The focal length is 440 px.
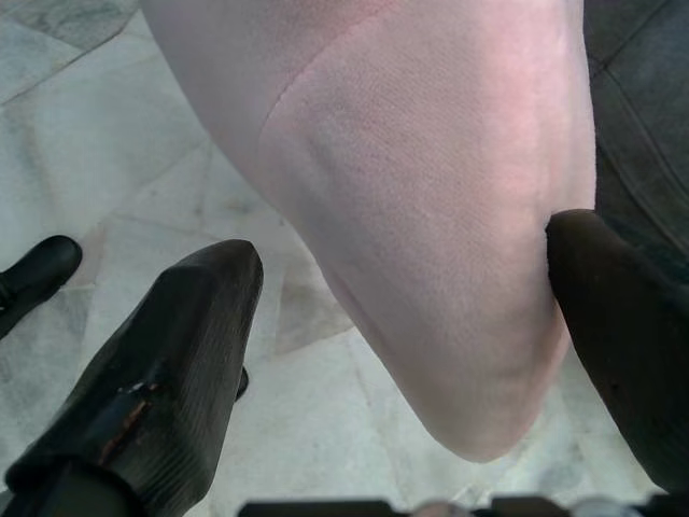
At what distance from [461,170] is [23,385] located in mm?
695

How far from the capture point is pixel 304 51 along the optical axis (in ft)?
0.276

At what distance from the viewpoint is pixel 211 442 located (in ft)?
0.237

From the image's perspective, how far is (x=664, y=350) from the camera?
63 millimetres

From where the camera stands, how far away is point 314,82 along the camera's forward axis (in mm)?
84

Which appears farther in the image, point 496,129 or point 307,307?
point 307,307

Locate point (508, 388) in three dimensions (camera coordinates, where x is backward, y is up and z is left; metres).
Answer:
(-0.101, -0.033, -0.039)

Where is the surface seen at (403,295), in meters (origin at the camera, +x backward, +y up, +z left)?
(-0.090, -0.010, -0.013)

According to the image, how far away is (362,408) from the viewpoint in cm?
62.2

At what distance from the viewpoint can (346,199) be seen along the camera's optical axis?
87 millimetres

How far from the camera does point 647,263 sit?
70 millimetres

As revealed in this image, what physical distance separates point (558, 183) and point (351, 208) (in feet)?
0.146

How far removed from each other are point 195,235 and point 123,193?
13.3 centimetres

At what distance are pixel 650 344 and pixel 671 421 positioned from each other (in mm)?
11

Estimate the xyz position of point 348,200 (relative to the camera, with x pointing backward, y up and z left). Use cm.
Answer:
(-8.6, 0.9, -0.1)

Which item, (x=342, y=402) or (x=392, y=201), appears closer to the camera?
(x=392, y=201)

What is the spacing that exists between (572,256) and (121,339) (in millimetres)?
79

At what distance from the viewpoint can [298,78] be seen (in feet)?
0.282

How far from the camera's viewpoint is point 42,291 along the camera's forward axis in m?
0.585

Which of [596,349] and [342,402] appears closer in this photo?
[596,349]
